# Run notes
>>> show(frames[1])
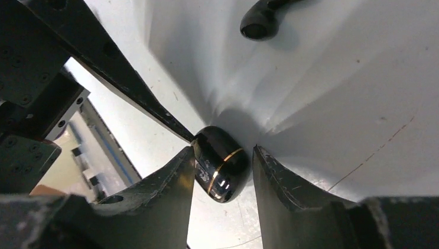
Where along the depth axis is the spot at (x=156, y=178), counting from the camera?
95 millimeters
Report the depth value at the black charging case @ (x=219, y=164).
146 millimeters
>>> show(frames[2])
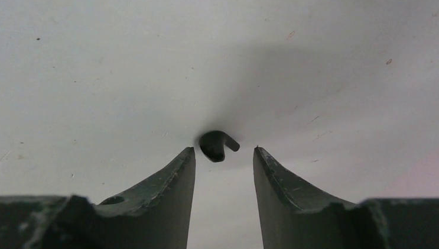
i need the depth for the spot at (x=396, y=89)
189 millimeters
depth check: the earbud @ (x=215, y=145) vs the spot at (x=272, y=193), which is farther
the earbud @ (x=215, y=145)
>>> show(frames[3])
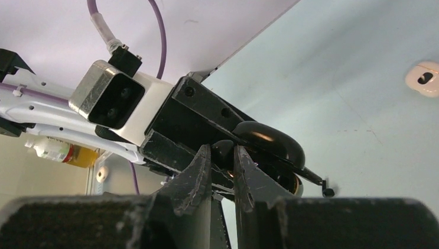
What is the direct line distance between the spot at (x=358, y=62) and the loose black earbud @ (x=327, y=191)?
232 millimeters
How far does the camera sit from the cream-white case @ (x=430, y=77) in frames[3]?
341 millimeters
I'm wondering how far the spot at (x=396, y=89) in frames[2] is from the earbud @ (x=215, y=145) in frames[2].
148 millimeters
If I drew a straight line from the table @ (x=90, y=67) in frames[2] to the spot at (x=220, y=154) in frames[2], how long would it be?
81 millimeters
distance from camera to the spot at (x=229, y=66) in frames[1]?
137 millimeters
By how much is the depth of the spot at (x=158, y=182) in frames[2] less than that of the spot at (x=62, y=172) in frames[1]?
947 millimeters
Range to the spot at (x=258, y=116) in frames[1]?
137 millimeters
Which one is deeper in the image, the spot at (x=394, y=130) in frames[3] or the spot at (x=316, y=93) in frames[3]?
the spot at (x=316, y=93) in frames[3]
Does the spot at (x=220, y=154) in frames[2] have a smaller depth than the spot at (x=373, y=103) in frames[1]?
no
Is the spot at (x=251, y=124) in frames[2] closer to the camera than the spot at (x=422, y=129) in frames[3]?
yes
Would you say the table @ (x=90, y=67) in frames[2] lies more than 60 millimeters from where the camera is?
yes
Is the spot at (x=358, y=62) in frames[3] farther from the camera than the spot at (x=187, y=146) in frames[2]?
yes
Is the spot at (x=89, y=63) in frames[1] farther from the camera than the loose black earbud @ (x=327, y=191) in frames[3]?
no
